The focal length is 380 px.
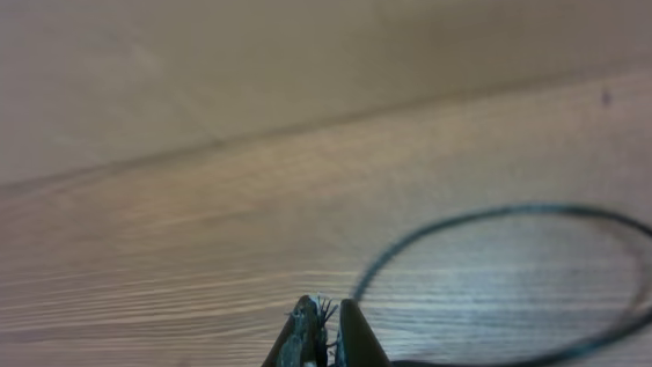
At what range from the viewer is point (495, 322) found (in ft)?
0.73

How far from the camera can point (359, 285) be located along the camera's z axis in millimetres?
261

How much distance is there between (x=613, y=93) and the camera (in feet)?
0.85

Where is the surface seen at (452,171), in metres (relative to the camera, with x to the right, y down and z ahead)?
(0.093, -0.009, 0.274)

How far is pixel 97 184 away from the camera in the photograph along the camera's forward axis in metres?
0.40

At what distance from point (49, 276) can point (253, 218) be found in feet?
0.72

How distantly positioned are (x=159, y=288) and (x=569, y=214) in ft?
1.03

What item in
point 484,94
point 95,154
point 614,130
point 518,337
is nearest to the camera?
point 518,337

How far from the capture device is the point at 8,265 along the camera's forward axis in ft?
1.28

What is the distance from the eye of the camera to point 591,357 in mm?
201

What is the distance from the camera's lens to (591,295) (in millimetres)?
213

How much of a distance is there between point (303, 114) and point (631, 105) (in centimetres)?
24.2

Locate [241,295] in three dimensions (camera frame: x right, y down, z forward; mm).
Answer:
(-64, 85, 288)

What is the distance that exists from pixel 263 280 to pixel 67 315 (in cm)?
19.2

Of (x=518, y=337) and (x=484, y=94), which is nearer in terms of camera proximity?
(x=518, y=337)

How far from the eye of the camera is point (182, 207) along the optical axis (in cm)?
34.7

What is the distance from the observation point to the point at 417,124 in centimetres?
30.2

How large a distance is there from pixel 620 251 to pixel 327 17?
0.23 meters

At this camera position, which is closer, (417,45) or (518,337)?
(518,337)

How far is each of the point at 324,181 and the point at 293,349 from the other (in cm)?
24.3

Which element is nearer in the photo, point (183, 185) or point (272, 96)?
point (272, 96)

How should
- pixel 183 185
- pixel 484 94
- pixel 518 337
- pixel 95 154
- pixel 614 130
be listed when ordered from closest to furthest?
pixel 518 337 → pixel 614 130 → pixel 484 94 → pixel 183 185 → pixel 95 154

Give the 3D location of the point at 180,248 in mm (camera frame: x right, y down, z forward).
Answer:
(-126, 56, 327)
